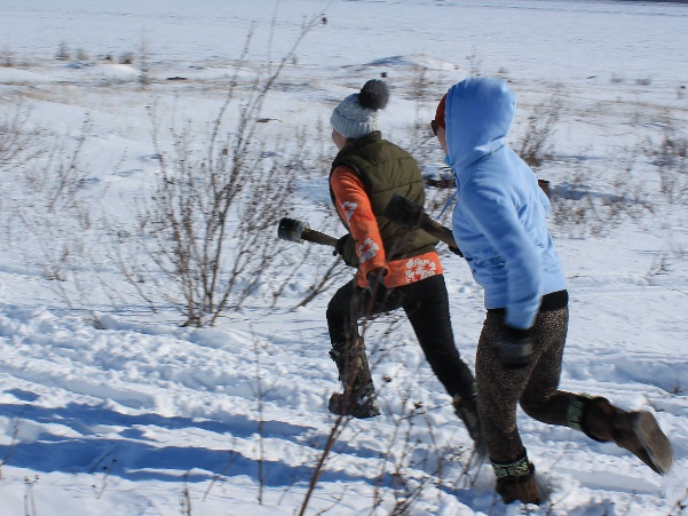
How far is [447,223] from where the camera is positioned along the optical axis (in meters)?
7.83

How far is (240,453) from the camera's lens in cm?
341

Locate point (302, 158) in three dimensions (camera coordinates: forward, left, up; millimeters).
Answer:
(10245, 535, 1281)

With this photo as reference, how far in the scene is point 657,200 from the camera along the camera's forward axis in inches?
358

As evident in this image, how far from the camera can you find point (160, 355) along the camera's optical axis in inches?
180

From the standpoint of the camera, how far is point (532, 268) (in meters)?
2.58

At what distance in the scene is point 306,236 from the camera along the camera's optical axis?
11.9 feet

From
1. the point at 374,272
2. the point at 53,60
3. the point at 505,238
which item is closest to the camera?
the point at 505,238

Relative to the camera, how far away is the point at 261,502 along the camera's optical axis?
2915 millimetres

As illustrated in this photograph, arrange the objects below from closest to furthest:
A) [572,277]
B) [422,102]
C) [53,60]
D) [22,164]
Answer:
1. [572,277]
2. [22,164]
3. [422,102]
4. [53,60]

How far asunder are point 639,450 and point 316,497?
1.16 meters

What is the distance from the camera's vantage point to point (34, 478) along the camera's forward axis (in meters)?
2.99

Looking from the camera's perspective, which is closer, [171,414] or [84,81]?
[171,414]

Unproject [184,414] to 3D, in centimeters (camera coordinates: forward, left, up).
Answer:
(386, 79, -77)

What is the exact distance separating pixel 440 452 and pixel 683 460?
3.46 feet

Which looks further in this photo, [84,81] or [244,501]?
[84,81]

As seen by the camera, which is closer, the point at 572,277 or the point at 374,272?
the point at 374,272

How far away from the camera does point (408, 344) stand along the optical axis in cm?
473

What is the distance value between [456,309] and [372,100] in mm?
2564

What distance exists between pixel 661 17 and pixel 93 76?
1756 inches

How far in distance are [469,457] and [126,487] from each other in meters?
1.39

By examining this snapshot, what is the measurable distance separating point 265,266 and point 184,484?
274 centimetres

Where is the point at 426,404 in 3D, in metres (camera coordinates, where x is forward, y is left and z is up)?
(4.06, -0.42, -0.75)
